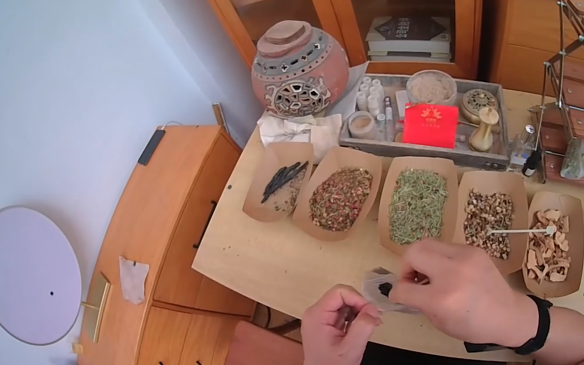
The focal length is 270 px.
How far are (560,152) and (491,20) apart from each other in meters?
0.44

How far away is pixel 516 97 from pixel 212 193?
0.89m

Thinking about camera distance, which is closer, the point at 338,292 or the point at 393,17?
the point at 338,292

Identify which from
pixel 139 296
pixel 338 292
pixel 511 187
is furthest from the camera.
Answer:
pixel 139 296

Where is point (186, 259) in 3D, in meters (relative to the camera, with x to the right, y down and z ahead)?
(-0.337, 0.238, 0.784)

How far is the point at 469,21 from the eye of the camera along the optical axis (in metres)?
0.48

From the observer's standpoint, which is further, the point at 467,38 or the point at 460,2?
the point at 467,38

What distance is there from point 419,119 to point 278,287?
14.82 inches

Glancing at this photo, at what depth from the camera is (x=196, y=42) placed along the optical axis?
91.2cm

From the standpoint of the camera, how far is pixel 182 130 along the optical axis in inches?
37.35

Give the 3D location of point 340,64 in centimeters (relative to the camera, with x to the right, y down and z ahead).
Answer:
(9.1, -23.3, 49.5)

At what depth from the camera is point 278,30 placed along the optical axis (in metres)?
0.46

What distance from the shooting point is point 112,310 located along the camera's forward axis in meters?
0.71

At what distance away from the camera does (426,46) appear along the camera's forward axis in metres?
0.66

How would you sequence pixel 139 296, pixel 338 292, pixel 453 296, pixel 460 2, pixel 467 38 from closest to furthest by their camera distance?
pixel 453 296
pixel 338 292
pixel 460 2
pixel 467 38
pixel 139 296

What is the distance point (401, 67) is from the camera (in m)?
0.72

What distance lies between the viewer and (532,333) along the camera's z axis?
15.2 centimetres

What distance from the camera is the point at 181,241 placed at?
763 mm

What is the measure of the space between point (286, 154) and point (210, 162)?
1.247ft

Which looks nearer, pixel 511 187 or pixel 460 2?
pixel 511 187

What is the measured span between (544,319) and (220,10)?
3.361 feet

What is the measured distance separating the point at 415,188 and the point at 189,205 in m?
0.63

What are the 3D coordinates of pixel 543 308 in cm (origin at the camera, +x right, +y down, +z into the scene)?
(24.3, 13.6, 16.2)
